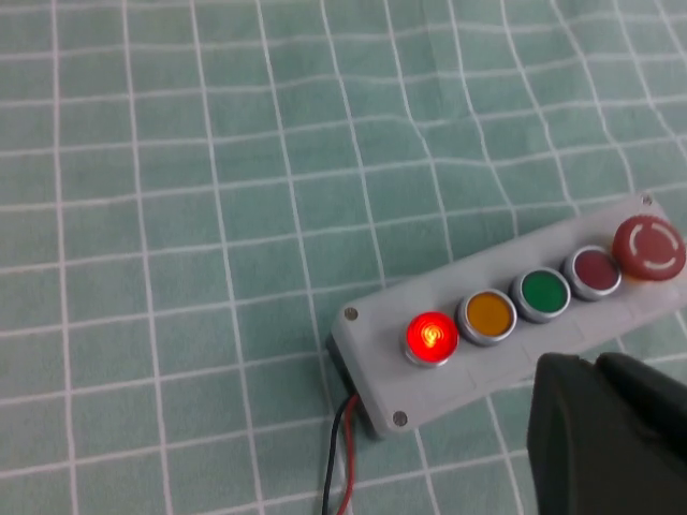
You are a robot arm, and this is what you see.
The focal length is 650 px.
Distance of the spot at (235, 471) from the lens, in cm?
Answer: roughly 36.1 centimeters
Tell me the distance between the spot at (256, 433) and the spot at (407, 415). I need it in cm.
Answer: roughly 9.9 centimeters
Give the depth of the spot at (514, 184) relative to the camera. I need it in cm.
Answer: roughly 45.0 centimeters
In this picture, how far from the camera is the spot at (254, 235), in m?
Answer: roughly 0.416 meters
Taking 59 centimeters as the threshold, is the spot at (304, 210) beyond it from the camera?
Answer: no
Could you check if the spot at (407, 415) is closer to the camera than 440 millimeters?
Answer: yes
